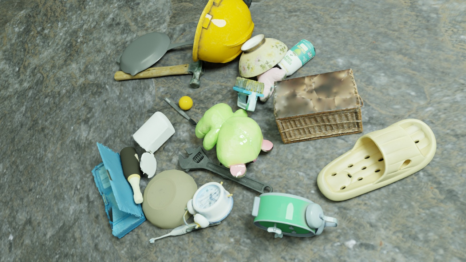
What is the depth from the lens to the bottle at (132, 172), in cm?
88.6
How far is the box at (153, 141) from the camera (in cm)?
90.9
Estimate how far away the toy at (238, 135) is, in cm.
81.2
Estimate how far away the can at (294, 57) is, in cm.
88.3
